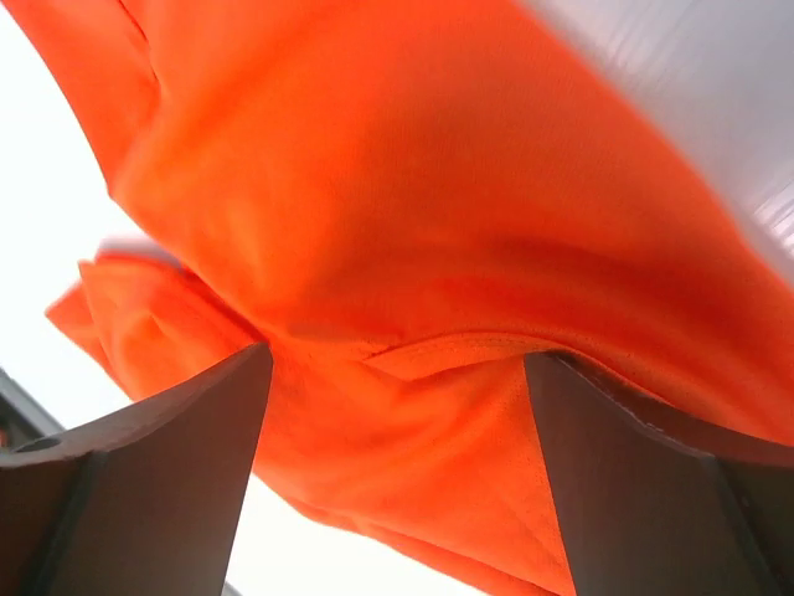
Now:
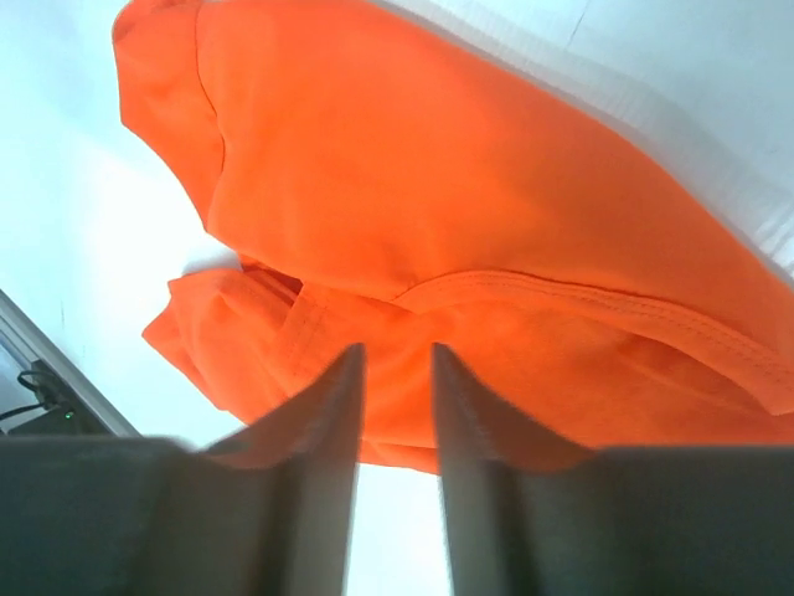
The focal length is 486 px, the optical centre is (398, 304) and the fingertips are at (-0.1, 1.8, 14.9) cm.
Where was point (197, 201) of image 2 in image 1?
[102, 153]
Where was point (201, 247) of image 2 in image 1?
[123, 221]
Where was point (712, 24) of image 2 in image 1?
out of view
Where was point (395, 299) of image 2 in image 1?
[371, 358]
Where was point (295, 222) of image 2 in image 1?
[246, 230]
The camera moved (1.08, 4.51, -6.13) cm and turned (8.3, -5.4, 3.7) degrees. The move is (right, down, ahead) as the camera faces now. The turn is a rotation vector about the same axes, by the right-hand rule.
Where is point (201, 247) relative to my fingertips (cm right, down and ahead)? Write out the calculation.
Same point in image 1: (123, 221)
Lens distortion: small
Corrected for the turn = (123, 221) rotated by (-8.3, 5.4, -3.7) degrees = (181, 310)
Disparity in y = 310 - 247 = 63 px
Pixels from centre = 310 - 304 = 6 px
Depth = (focal length · move down - pixels from centre · move ahead) / disparity = (486 · 4.51 - 6 · (-6.13)) / 63 = (2191.86 - (-36.78)) / 63 = 2228.64 / 63 = 35.4 cm
Right of the camera ≈ -14.5 cm
Down from the camera ≈ -4.2 cm
Offset = (right, down, depth) - fingertips = (-14.5, -4.2, 35.4) - (-0.1, 1.8, 14.9) = (-14.4, -6.0, 20.5) cm
If I closed now, would that point be between the fingertips? no
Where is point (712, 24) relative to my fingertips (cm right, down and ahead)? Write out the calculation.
Same point in image 1: out of view, so can't triangulate
Estimated depth ≈ 15.9 cm
Right of the camera ≈ 10.4 cm
Down from the camera ≈ -9.3 cm
Offset = (right, down, depth) - fingertips = (10.4, -9.3, 15.9) - (-0.1, 1.8, 14.9) = (10.5, -11.1, 1.0) cm
If I closed now, would that point be between the fingertips? no
